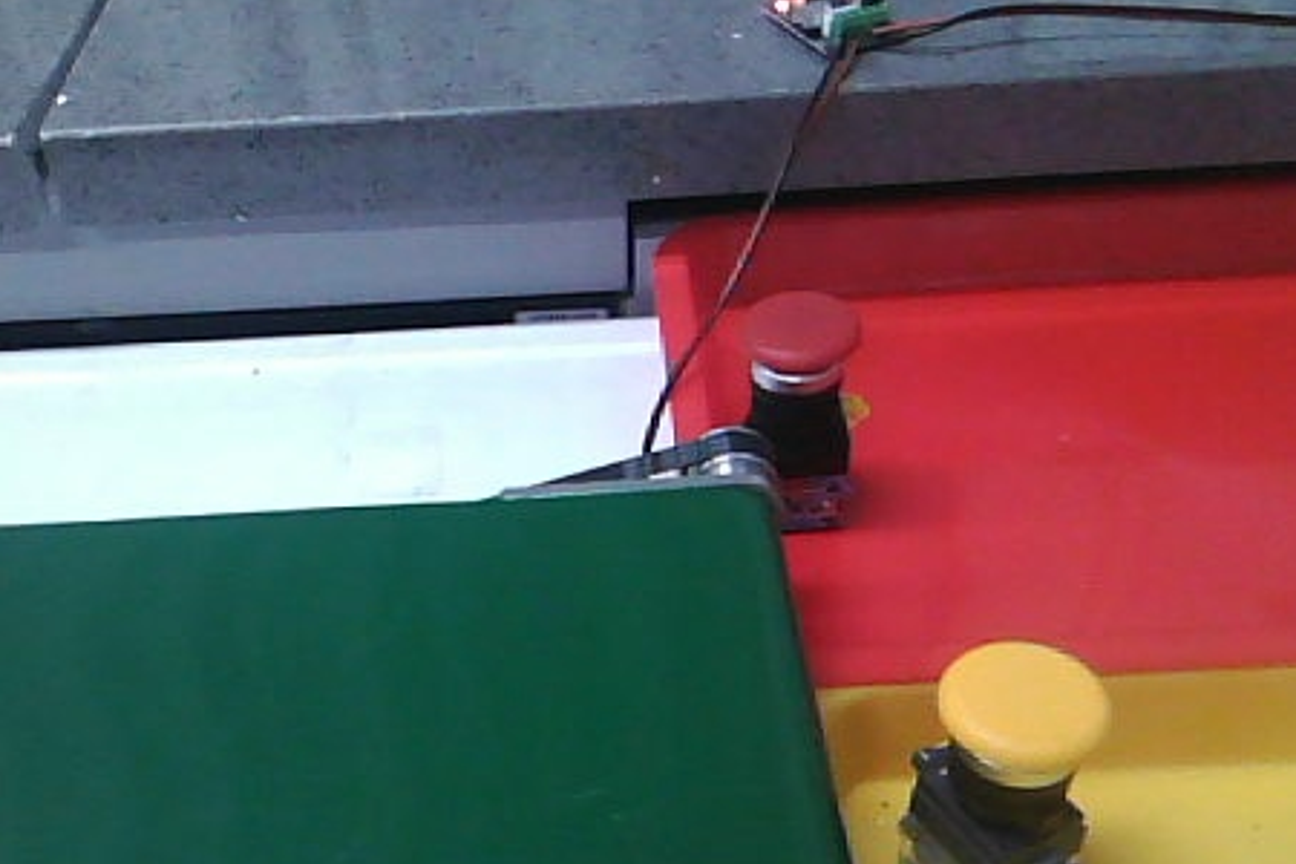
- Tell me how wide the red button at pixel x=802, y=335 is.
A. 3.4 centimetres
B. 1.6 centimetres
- A
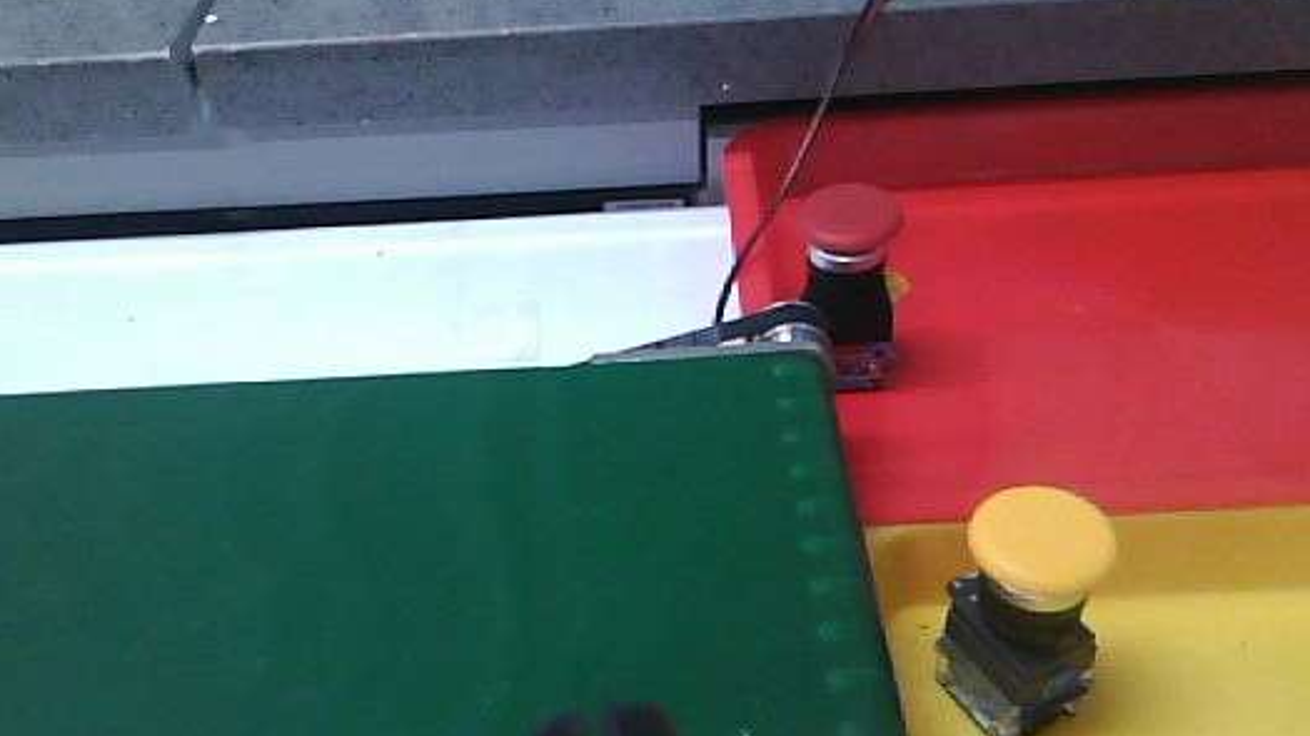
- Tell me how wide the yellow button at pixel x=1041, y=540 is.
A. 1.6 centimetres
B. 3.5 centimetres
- B
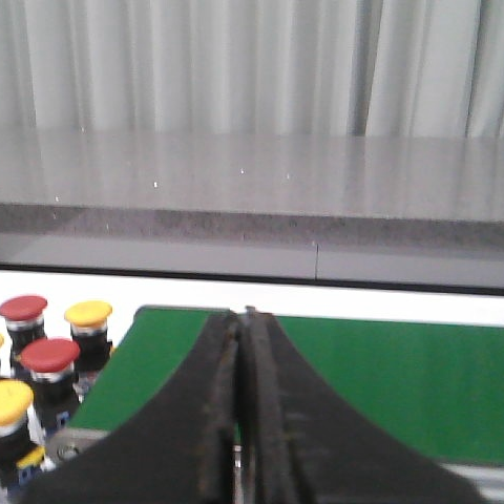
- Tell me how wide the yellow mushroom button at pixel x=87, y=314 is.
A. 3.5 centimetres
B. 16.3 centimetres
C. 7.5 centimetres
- A
